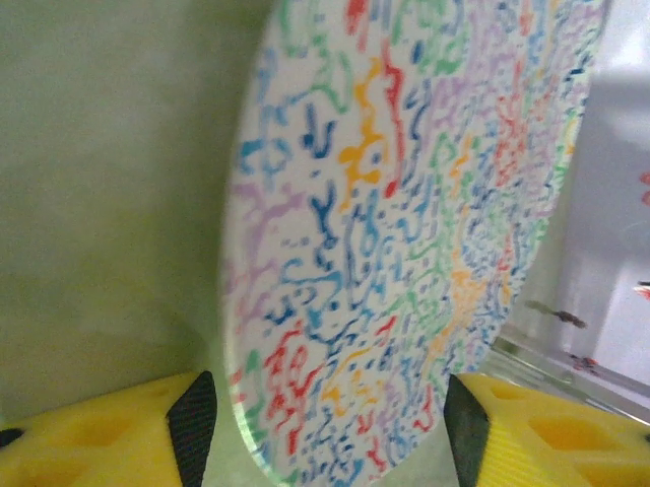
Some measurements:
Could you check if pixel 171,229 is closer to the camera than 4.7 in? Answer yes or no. yes
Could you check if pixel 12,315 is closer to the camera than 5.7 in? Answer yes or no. yes
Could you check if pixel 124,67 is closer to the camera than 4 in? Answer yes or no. yes
